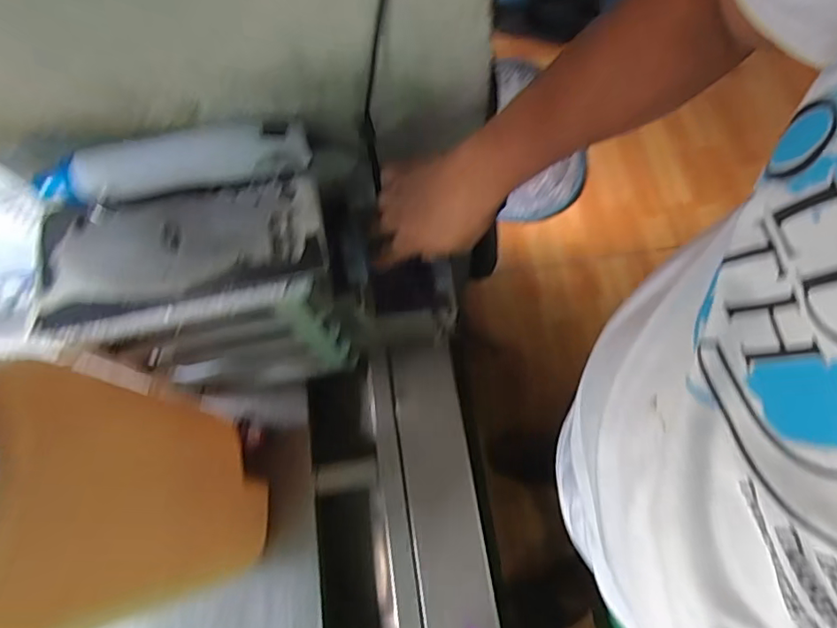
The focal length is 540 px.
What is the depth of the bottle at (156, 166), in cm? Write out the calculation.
Endpoints: (32, 185), (307, 141)
Real span ~ 23.8 cm
Span in pixels = sqrt((307 - 32)**2 + (185 - 141)**2) = 278 px
Distance from the camera = focal length * real span / span in pixels = 540 * 23.8 / 278 = 46.2 cm
